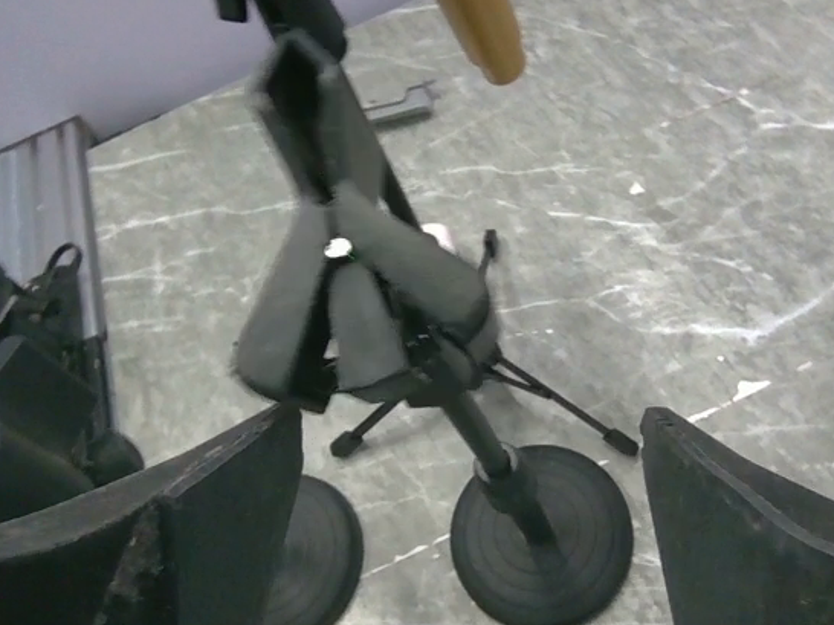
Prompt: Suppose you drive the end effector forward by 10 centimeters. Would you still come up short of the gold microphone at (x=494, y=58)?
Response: Yes

